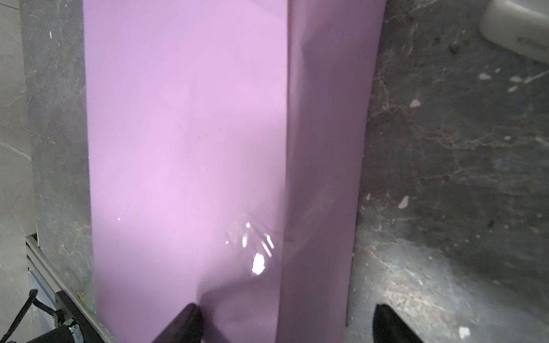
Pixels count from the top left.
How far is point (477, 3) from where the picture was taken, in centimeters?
Depth: 9.7 cm.

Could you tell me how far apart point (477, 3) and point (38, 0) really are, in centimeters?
Estimated: 55.7 cm.

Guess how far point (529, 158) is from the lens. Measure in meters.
0.091 m, roughly.

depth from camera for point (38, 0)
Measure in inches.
Point (38, 0) sits about 15.6 in away.

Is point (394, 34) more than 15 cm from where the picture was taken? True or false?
False.

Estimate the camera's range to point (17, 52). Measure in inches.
It's 20.6 in away.

